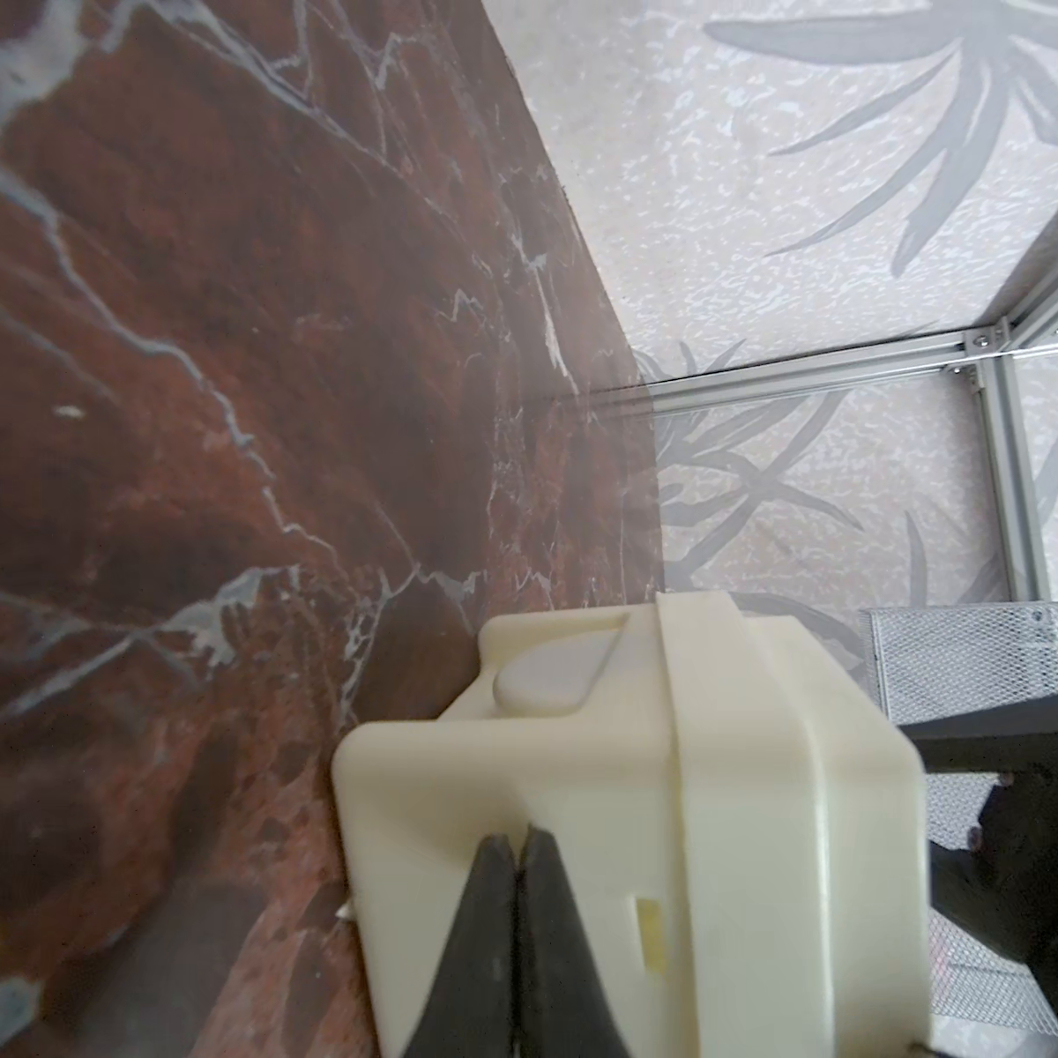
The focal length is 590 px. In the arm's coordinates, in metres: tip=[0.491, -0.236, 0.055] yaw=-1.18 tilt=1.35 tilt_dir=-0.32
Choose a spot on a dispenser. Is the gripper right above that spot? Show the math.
Dispenser: at (628, 804)
Where the gripper would land: (516, 862)
Gap right in the picture ≈ 0.001 m
Gap up in the picture ≈ 0.008 m
Picture right, in the arm's axes = (cos(yaw), sin(yaw)) = (cos(-1.18), sin(-1.18)) = (0.381, -0.925)
Picture up, in the arm's axes = (-sin(yaw), cos(yaw)) = (0.925, 0.381)
Move = gap right * picture right + gap up * picture up = 0.001 * (0.381, -0.925) + 0.008 * (0.925, 0.381) = (0.008, 0.002) m
Goal = tip + move = (0.491, -0.236) + (0.008, 0.002) = (0.499, -0.234) m
Distance to move = sqrt(0.008^2 + 0.002^2) = 0.008 m
Lined up (within 0.02 m)? 0.008 < 0.02, so yes
